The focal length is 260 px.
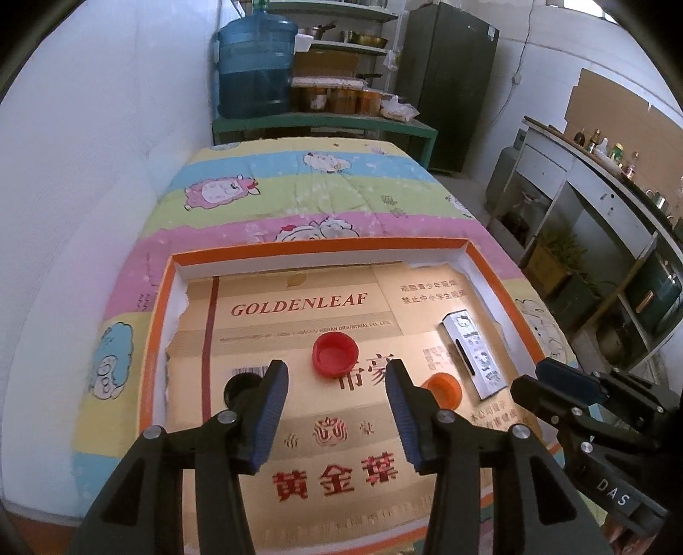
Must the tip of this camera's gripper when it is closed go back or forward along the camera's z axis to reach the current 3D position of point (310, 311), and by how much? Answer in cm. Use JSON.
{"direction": "forward", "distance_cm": 7.8}

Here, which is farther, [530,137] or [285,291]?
[530,137]

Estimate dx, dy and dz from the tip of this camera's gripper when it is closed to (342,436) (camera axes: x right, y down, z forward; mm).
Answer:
(3, 52, 18)

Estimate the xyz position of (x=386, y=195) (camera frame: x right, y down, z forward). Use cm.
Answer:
(7.1, -15.3, 36.6)

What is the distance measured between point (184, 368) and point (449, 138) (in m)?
2.236

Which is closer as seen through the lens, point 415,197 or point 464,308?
point 464,308

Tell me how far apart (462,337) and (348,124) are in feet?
2.733

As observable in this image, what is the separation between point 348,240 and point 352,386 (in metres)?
0.126

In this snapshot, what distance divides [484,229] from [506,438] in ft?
1.201

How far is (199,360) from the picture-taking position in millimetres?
164

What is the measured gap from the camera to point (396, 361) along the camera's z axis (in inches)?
4.52

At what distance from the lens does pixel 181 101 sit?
360 mm

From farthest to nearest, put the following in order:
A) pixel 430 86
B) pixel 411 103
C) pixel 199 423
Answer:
pixel 411 103, pixel 430 86, pixel 199 423

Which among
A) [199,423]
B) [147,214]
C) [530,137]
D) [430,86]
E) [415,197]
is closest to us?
[199,423]

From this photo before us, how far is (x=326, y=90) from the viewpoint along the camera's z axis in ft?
2.301

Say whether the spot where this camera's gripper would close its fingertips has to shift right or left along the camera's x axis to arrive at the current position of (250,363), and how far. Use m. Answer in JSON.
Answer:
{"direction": "left", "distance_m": 0.060}

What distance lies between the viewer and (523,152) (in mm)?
946

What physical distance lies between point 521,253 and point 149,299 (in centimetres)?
151.2

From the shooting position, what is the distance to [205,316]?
0.193 metres

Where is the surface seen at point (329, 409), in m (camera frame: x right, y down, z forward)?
(-0.006, 0.071, 0.158)

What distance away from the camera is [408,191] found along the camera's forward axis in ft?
1.277

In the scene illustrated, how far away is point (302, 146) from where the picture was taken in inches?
19.30

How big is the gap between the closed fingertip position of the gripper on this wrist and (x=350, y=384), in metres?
0.046

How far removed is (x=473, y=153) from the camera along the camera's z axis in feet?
5.944

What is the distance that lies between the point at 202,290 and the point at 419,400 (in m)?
0.199

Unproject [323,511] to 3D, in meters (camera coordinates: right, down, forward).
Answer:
(-0.008, 0.125, 0.116)
